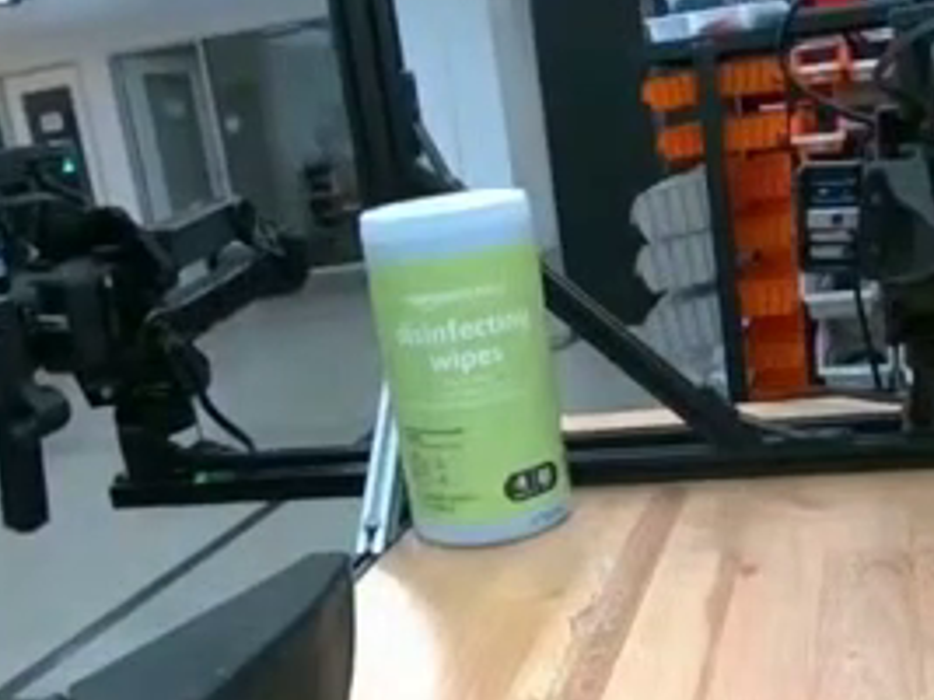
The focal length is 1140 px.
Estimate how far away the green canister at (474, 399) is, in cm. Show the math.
Real span ≈ 21.1 cm
Endpoints: (441, 198), (498, 540)
Span in the image = √((498 − 441)² + (540 − 198)²) = 347 px
Distance from the camera = focal length × real span / span in the image = 1140 × 21.1 / 347 = 69.3 cm
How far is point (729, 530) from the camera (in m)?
0.68
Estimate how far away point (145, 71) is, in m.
5.55
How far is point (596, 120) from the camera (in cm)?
442.5
